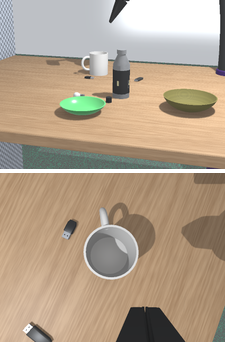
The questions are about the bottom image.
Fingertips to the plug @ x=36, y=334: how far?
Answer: ~258 mm
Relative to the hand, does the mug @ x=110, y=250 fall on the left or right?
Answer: left
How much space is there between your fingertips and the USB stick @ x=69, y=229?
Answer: ~236 mm
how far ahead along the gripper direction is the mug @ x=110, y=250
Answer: ~204 mm
